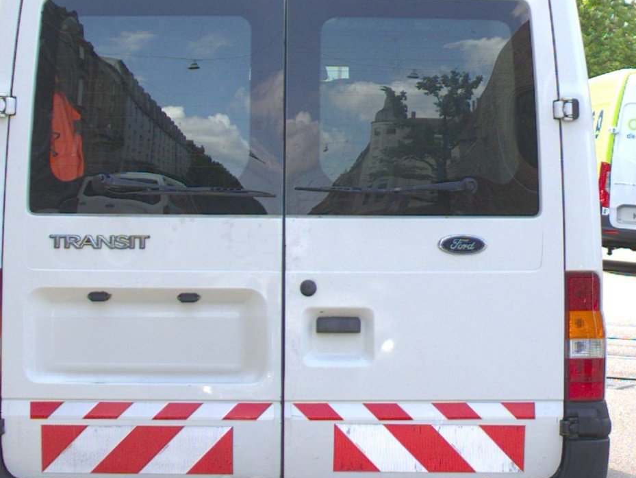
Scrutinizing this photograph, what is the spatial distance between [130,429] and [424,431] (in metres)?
0.85

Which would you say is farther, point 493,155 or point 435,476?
point 493,155

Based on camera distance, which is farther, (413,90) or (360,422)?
(413,90)

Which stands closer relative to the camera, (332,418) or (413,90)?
(332,418)

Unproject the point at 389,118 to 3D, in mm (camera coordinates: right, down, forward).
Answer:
(282, -467, 9215)

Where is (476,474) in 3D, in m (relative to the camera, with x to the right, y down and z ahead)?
(0.46, 0.68, 6.79)

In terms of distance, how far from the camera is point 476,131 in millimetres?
9303

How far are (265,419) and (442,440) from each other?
1.69ft

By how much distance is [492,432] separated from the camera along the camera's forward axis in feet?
22.3

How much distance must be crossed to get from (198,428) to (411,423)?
2.01 ft

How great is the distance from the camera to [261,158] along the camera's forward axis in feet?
30.2

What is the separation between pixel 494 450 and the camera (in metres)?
6.78

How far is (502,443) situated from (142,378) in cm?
106

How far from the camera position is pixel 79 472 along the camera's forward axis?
678 centimetres

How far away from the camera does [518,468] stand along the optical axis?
675cm

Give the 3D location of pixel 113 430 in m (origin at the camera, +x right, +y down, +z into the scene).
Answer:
(-0.59, 0.54, 6.77)

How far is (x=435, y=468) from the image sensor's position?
6.73m

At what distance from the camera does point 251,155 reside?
30.4 ft

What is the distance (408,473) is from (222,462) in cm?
54

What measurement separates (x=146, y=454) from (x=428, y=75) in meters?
2.97

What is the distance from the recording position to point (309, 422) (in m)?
6.75
